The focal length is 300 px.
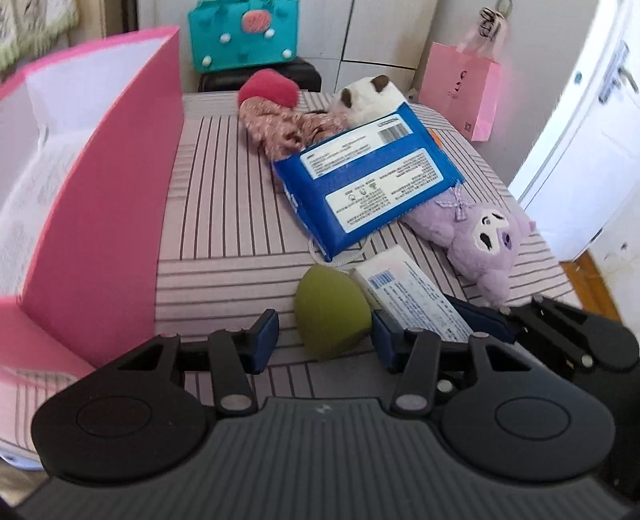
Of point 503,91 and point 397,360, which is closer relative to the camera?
point 397,360

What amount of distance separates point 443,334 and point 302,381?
83mm

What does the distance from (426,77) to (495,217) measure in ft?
3.017

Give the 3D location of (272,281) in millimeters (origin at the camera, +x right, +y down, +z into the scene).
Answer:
(-32, 22, 187)

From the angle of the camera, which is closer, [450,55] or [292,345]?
[292,345]

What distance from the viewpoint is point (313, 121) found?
24.6 centimetres

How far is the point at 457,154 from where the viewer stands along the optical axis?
343mm

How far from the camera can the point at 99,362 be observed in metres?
0.079

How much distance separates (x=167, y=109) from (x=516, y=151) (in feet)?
2.799

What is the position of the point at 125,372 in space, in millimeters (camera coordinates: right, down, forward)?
(-53, 34, 62)

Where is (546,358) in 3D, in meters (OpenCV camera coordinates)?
(0.125, 0.062, 0.124)

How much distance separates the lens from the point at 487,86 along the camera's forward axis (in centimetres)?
65.9

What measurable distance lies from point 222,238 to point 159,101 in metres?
0.114

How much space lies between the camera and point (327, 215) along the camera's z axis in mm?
203

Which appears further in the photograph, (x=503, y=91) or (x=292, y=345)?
(x=503, y=91)

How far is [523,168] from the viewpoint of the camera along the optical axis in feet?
2.268

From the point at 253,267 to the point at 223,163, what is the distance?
4.56 inches

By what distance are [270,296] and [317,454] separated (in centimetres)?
14.0

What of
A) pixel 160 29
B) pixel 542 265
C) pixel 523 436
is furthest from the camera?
pixel 542 265

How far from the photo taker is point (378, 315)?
0.432 ft

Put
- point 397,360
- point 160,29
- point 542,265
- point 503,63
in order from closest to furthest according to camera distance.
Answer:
point 397,360 → point 160,29 → point 542,265 → point 503,63

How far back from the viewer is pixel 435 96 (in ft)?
2.902

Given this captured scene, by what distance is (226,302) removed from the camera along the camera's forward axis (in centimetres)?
17.2
